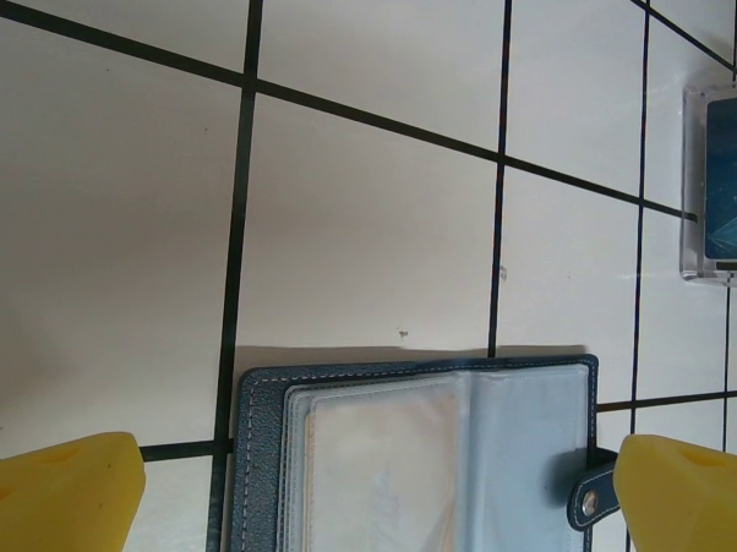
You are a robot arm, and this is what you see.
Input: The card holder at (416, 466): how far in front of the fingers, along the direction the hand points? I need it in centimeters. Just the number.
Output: 4.1
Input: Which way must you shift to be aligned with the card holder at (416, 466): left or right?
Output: right
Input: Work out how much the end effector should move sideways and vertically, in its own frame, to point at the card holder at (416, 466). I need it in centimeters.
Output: right 1.2 and down 4.8
